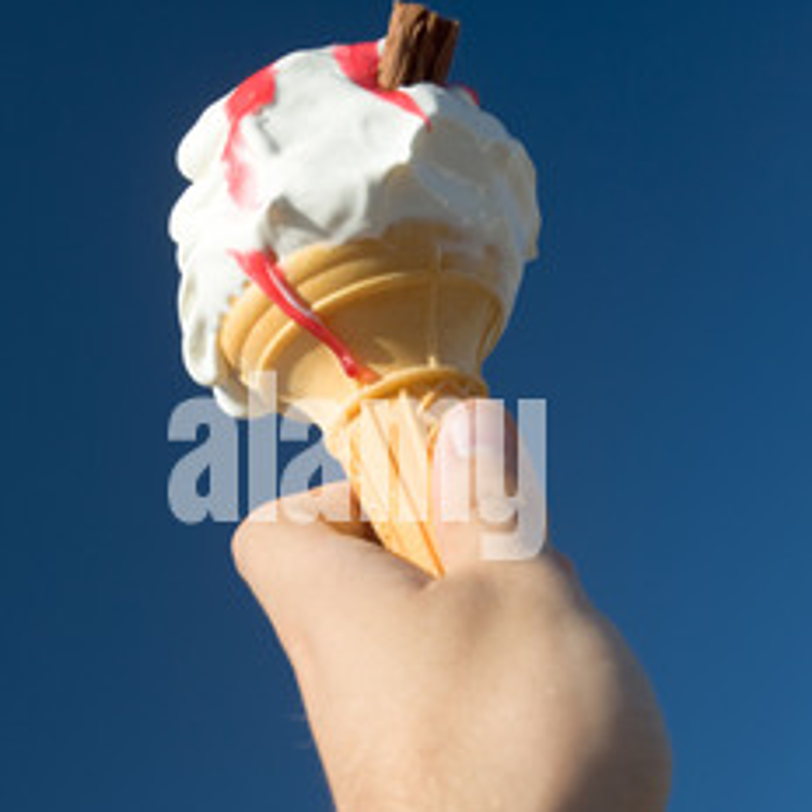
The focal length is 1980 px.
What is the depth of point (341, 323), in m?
0.439
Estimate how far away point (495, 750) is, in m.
0.291
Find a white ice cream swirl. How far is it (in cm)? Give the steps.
Position in the image: (337, 183)
Edge pixels: (173, 225), (512, 138)
Apparent span = sqrt((512 - 173)^2 + (225 - 138)^2) = 350 px
Real span ≈ 7.9 cm
Distance from the camera = focal length * real span / apparent span = 1980 * 7.9 / 350 = 44.7 cm
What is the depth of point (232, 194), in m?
0.448
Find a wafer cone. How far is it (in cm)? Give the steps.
Position in the image: (393, 341)
Edge pixels: (369, 239), (393, 551)
Apparent span = sqrt((393 - 369)^2 + (551 - 239)^2) = 313 px
Real span ≈ 6.9 cm
Distance from the camera = focal length * real span / apparent span = 1980 * 6.9 / 313 = 43.6 cm
